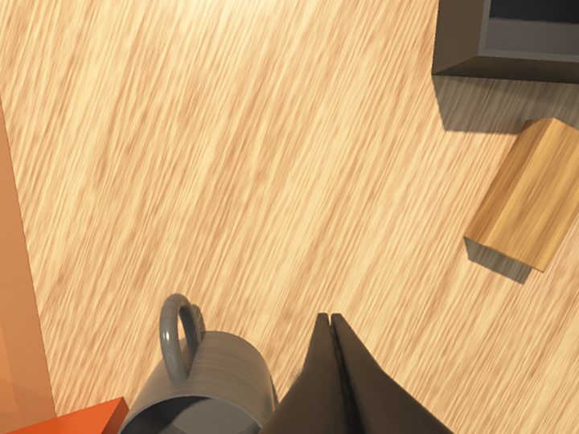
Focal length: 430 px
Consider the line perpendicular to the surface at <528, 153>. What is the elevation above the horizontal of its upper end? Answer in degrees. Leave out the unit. 1
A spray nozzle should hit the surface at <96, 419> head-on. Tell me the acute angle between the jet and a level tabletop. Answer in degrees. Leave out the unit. 0
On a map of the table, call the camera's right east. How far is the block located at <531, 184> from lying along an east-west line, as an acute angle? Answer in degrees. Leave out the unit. 65
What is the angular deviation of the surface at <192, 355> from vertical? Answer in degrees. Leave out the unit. 2
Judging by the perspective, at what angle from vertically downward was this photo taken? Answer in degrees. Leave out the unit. 10
